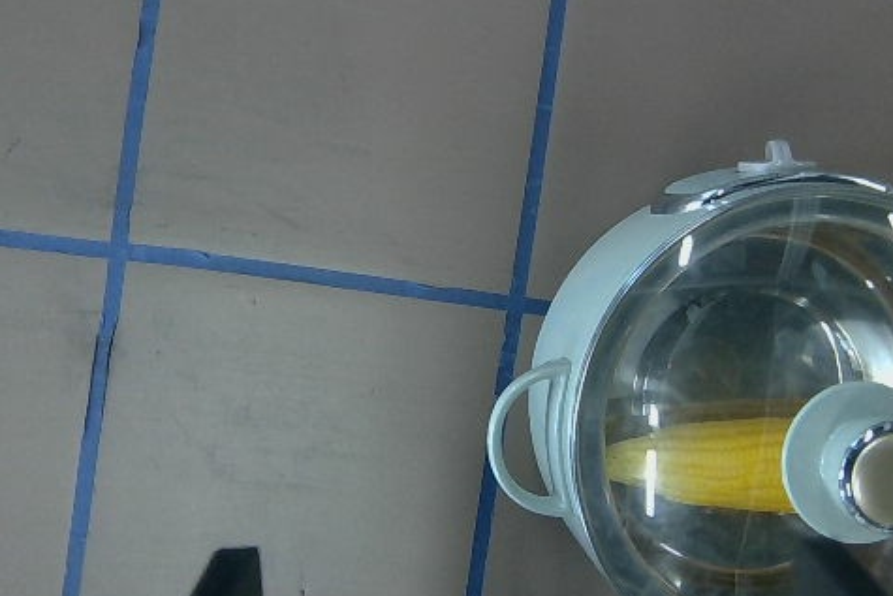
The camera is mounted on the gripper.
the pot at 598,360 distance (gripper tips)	0.245 m
